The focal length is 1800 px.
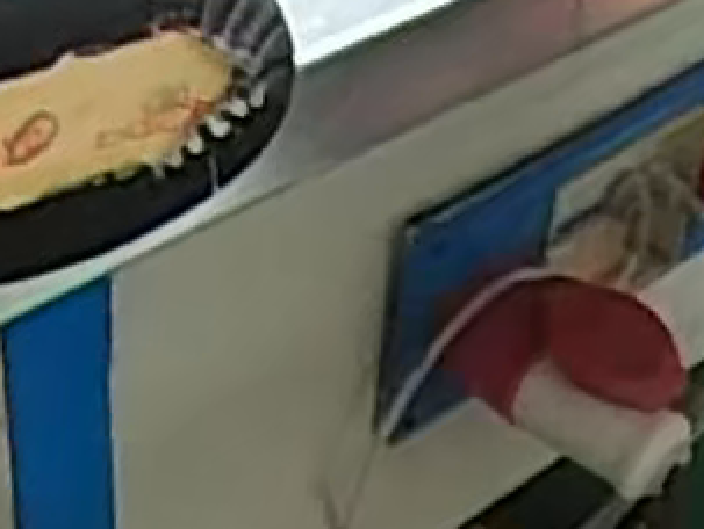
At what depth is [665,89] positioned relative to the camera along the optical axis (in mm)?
1047

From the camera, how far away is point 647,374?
0.920 m

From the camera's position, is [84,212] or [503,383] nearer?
[84,212]

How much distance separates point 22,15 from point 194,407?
0.545 metres

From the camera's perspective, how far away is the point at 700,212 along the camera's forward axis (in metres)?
1.115

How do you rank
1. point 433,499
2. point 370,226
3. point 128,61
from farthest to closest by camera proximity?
point 433,499 > point 370,226 > point 128,61

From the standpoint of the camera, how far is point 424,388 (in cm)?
99.8

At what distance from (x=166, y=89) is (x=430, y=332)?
0.523m

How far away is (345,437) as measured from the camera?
100.7 centimetres

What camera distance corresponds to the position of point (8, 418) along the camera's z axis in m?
0.794

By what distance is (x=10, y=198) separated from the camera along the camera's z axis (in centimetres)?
44.5

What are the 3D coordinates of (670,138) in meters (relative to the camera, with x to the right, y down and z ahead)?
(0.189, -0.075, 1.066)

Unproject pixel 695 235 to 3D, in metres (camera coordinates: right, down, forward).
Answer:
(0.217, -0.018, 1.132)

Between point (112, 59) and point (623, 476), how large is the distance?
56.3 cm

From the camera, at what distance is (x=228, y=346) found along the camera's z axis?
93.1 cm

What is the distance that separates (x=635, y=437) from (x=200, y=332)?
230 mm

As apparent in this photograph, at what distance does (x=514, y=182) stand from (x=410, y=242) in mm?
81

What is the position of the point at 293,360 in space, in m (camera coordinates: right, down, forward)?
(-0.031, 0.051, 0.958)

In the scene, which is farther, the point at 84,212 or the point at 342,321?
the point at 342,321

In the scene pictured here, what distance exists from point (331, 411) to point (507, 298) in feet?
0.407

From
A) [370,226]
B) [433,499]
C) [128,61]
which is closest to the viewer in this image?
[128,61]

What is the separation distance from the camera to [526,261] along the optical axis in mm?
969

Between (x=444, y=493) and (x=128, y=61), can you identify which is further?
(x=444, y=493)
